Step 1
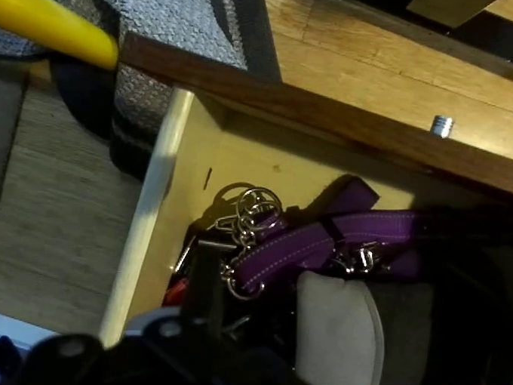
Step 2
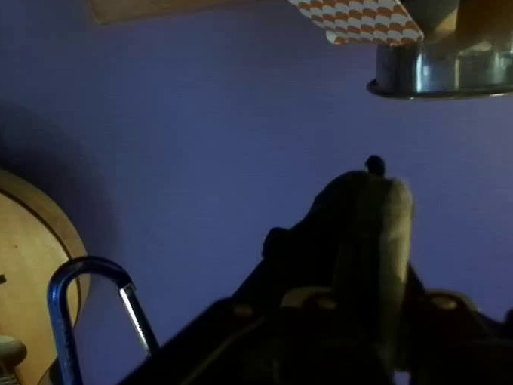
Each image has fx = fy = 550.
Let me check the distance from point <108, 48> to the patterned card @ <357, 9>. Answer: 0.387m
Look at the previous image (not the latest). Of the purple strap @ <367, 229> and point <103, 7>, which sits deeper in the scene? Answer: Point <103, 7>
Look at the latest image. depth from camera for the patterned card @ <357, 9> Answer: 0.340m
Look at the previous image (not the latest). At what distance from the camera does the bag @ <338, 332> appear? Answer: 0.389m
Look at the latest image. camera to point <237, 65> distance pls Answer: 0.637m
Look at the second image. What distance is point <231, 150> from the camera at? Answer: 0.669m
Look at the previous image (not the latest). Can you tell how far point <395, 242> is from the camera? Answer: 0.433m
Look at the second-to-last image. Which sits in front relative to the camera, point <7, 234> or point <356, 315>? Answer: Point <356, 315>
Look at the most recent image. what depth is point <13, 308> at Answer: 0.637m
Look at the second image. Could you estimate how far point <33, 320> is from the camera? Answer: 0.640m
